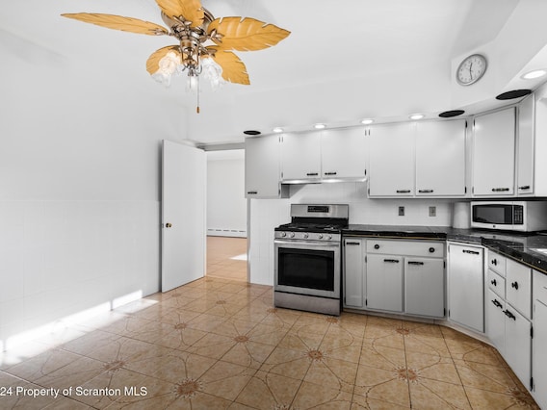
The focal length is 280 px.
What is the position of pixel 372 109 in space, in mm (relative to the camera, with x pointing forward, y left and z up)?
(3098, -1106, 1069)

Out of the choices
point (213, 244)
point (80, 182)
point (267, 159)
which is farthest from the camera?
point (213, 244)

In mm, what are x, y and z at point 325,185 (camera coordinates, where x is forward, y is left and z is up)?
(3787, -718, 268)

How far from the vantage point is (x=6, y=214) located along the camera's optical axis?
246 cm

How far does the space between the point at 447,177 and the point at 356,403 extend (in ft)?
7.78

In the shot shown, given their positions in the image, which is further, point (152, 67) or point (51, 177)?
point (51, 177)

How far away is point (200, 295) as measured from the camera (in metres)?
3.76

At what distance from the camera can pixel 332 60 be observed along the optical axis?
110 inches

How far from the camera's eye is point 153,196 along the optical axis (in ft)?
12.8

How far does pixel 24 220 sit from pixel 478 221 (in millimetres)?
4320

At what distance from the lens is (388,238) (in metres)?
2.92

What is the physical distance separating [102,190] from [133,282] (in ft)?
3.95

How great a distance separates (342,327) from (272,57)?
2768 millimetres

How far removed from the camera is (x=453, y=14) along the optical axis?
2.06m

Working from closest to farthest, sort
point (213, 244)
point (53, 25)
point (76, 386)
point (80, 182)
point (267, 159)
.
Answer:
1. point (76, 386)
2. point (53, 25)
3. point (80, 182)
4. point (267, 159)
5. point (213, 244)

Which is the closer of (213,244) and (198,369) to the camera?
(198,369)

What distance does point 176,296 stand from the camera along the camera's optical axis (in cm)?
375

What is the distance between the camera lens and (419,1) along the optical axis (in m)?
1.93

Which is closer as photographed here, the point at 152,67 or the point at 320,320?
the point at 152,67

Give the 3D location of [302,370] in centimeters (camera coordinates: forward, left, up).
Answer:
(209, -22, -123)

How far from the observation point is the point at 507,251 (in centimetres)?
194

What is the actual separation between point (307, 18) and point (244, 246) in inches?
233

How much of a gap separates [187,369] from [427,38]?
3.32m
